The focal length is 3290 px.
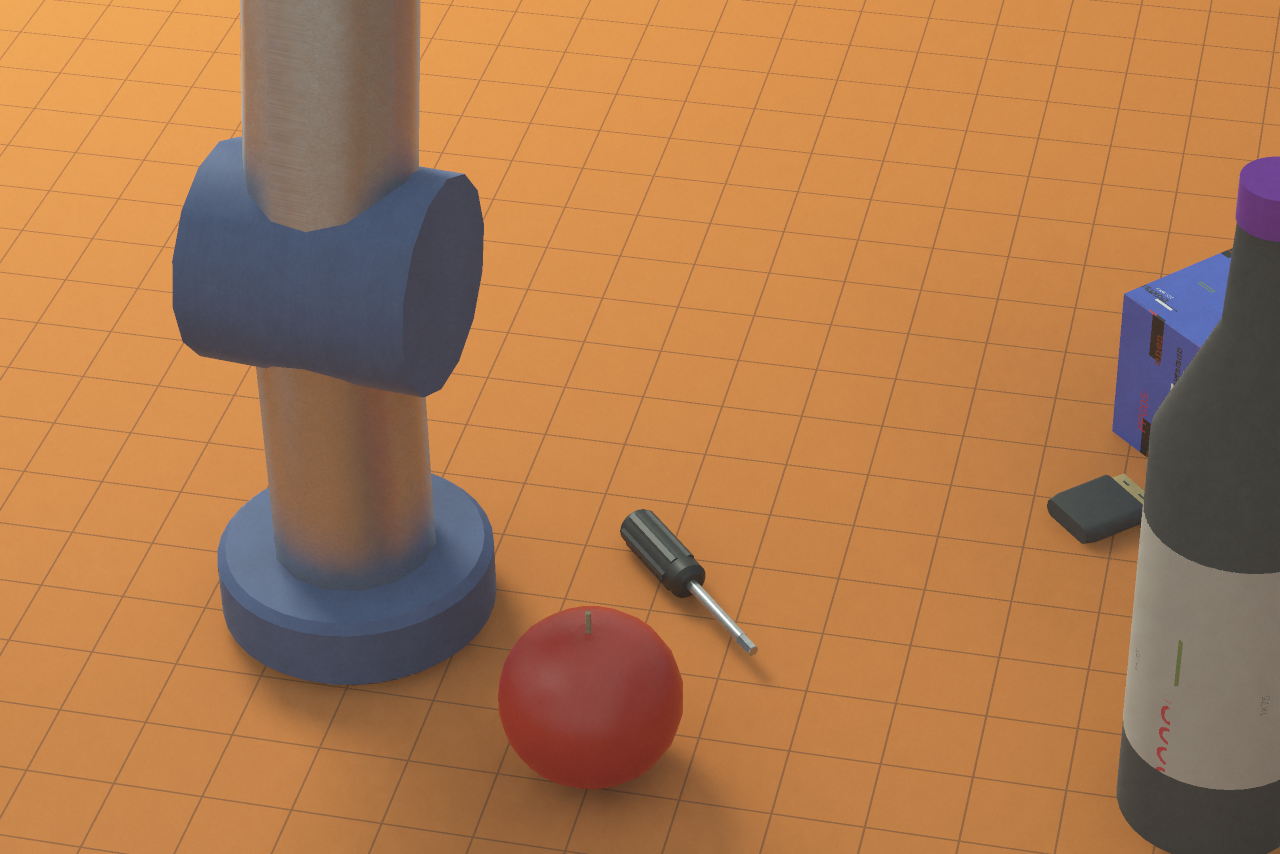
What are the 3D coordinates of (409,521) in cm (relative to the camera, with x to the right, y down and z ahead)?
(-9.9, 4.0, 140.9)

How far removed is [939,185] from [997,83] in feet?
0.362

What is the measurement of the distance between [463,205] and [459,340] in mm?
60

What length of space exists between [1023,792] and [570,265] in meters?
0.439

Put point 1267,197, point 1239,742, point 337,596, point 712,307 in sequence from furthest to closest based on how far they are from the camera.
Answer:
1. point 712,307
2. point 337,596
3. point 1239,742
4. point 1267,197

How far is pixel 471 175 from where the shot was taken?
1.747 metres

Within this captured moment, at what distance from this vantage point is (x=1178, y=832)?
1.320 meters

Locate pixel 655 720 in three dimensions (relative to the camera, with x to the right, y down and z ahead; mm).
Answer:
(6, 119, 1331)

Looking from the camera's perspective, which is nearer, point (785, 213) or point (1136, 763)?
point (1136, 763)

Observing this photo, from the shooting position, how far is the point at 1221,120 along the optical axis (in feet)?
5.834

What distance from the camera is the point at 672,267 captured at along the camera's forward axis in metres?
1.674

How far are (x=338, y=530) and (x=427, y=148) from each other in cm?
42.0

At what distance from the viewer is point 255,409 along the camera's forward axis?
1.582m

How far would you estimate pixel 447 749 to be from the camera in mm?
1386

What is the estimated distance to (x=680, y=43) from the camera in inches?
73.00

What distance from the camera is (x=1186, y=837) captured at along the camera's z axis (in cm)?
131.9

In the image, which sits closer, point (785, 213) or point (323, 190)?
point (323, 190)
